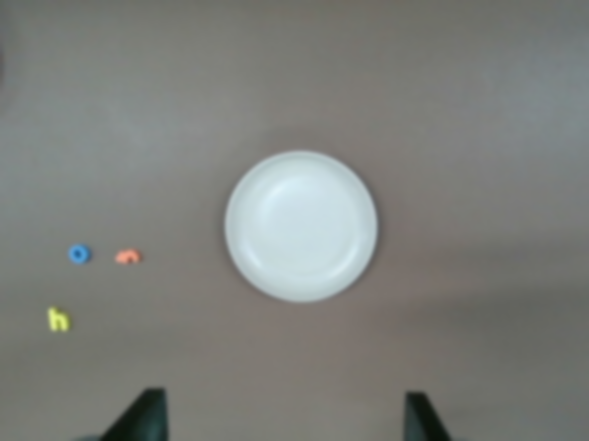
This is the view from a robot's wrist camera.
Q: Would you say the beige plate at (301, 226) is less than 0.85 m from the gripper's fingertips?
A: yes
